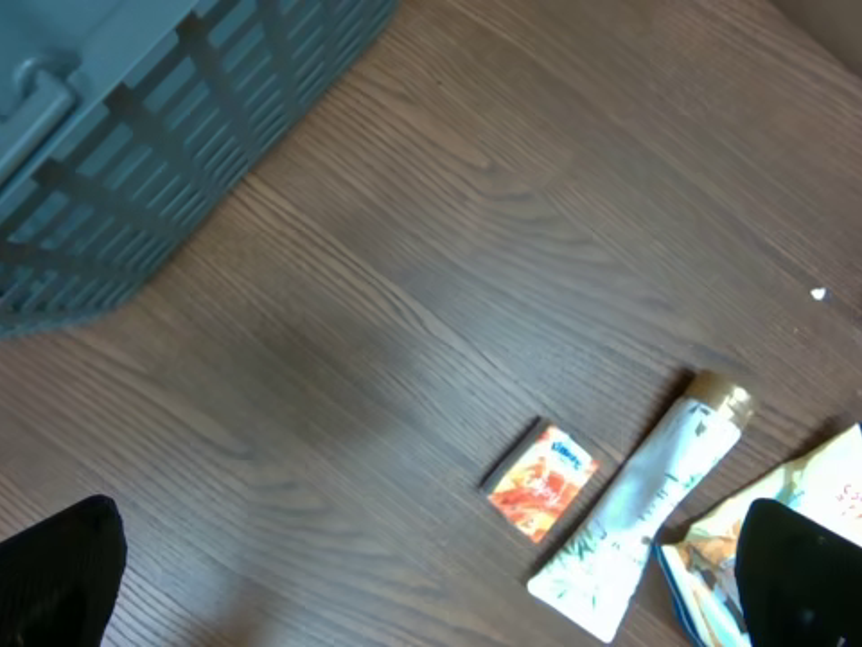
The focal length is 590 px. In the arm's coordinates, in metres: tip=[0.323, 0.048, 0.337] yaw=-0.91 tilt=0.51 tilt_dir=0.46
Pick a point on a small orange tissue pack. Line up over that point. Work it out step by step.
Small orange tissue pack: at (537, 478)
Where the gripper would land: (368, 390)
Gap right in the image ≈ 0.123 m
Gap up in the image ≈ -0.062 m
Image right, in the arm's axes = (cos(yaw), sin(yaw)) = (cos(-0.91), sin(-0.91)) = (0.614, -0.790)
Image up, in the arm's axes = (-sin(yaw), cos(yaw)) = (0.790, 0.614)
Move = gap right × image right + gap up × image up = 0.123 × (0.614, -0.790) + (-0.062) × (0.790, 0.614) = (0.027, -0.135) m
Target = tip + move = (0.323, 0.048) + (0.027, -0.135) = (0.350, -0.087) m
Distance to move = √(0.027² + (-0.135)²) = 0.138 m
Lined up to begin with (within 0.02 m)? 0.138 ≥ 0.02, so no
